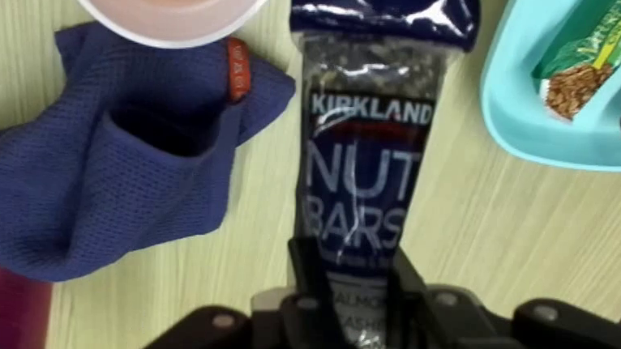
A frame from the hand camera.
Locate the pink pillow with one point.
I can't answer that: there isn't a pink pillow in the photo.
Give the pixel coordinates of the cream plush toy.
I can't spot any cream plush toy.
Is there a nut bar in this image?
yes
